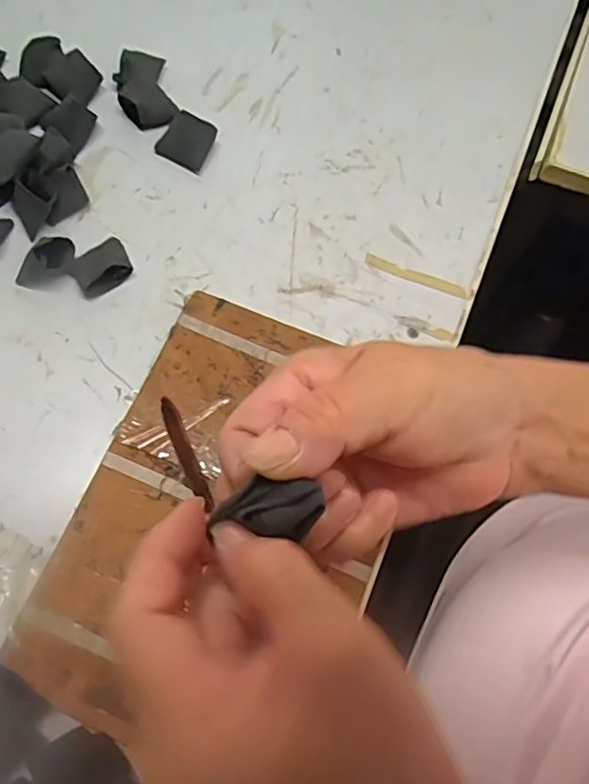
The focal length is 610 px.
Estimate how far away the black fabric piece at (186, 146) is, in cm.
47.0
